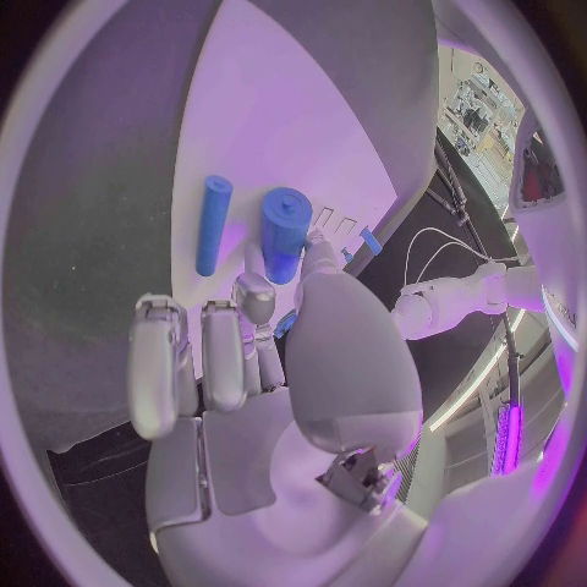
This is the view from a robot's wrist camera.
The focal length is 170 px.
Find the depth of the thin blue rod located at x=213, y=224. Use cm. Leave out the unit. 7.7
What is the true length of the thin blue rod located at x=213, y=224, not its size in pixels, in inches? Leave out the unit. 1.9
